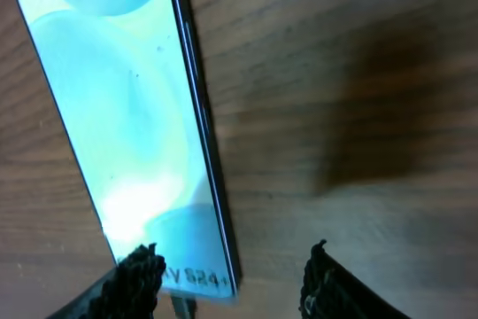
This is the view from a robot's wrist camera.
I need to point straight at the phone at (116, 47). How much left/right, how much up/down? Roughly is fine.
Left by 5cm / up by 6cm
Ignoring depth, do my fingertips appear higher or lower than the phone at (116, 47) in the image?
Lower
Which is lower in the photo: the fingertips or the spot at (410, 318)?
The spot at (410, 318)
